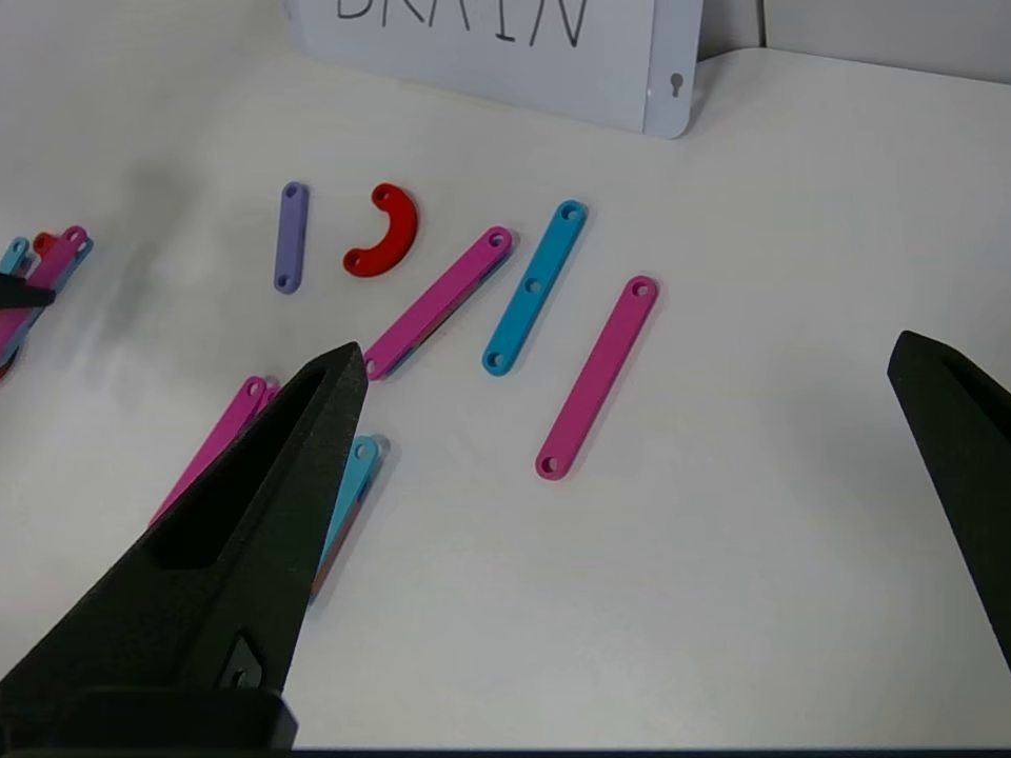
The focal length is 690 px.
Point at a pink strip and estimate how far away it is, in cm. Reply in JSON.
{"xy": [638, 298], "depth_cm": 39.6}
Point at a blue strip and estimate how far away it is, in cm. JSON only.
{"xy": [568, 219], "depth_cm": 43.2}
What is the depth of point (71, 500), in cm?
50.3
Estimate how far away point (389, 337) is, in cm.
43.9
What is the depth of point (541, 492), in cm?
39.0
